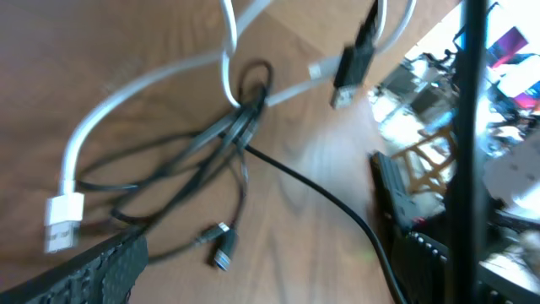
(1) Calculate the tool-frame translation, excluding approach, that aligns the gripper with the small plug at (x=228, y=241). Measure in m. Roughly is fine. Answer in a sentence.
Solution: Shift 0.04 m to the left and 0.12 m down.
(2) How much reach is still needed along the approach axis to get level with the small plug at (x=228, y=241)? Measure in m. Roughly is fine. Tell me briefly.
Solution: About 0.13 m along the axis.
